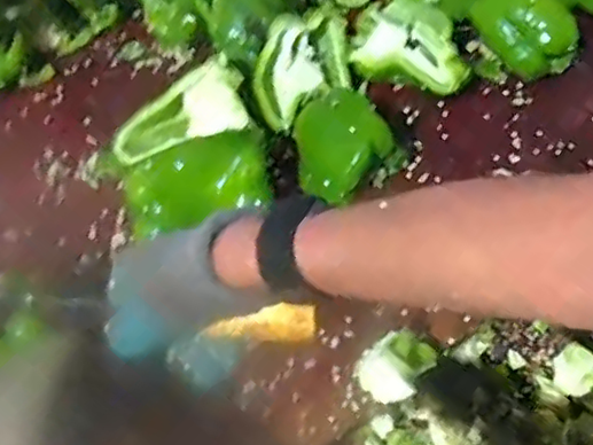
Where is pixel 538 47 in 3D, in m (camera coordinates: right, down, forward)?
(0.195, -0.140, 0.568)

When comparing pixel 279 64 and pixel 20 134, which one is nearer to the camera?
pixel 279 64

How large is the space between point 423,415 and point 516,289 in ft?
1.77

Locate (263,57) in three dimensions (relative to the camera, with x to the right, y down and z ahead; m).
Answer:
(-0.024, -0.128, 0.577)

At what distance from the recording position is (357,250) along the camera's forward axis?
330mm

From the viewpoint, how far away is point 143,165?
529 millimetres

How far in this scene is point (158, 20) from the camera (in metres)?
0.67

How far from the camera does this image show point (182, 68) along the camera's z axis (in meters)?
0.66

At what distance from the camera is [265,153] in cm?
55.9

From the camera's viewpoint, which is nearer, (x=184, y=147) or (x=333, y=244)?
(x=333, y=244)

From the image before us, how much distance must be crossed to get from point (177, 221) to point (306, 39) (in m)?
0.18

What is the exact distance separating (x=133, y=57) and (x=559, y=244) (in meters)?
0.49

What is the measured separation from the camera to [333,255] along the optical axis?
338mm

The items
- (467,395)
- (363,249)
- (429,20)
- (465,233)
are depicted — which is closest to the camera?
(465,233)

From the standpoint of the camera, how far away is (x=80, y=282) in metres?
0.57

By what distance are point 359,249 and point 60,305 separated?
0.22 meters

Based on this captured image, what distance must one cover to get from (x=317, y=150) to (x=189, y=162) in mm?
98

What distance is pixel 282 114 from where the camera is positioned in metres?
0.58

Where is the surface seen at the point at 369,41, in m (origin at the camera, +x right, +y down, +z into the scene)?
(0.062, -0.149, 0.600)

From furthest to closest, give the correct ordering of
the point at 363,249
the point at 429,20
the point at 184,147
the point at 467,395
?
1. the point at 467,395
2. the point at 429,20
3. the point at 184,147
4. the point at 363,249

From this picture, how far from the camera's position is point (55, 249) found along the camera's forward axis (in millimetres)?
588

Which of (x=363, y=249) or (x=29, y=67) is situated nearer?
(x=363, y=249)

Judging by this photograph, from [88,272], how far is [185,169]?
118 mm
